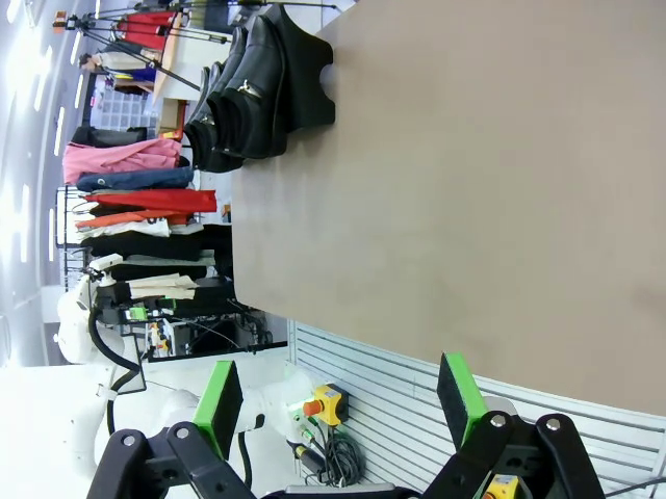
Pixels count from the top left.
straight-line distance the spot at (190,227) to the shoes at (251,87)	169.3 cm.
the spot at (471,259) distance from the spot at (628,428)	32.9 cm.
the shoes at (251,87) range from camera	57.9 cm.
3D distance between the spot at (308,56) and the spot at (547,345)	57.9 cm.
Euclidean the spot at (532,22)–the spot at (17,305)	536.6 cm.
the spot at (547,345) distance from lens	34.6 cm.
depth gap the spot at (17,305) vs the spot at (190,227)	140.7 cm.
